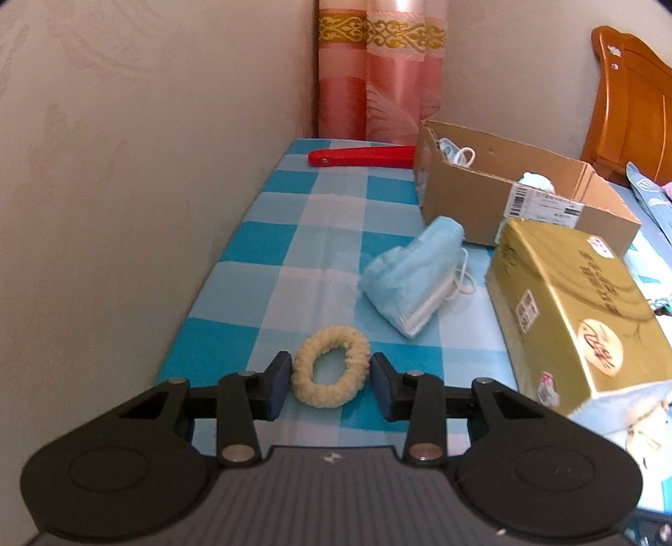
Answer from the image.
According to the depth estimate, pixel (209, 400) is 9 cm from the camera.
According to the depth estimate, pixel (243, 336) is 18 cm from the camera.
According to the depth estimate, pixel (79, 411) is 9 cm from the camera.
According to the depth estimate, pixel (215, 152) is 21 cm from the camera.
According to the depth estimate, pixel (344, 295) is 21 cm from the camera.
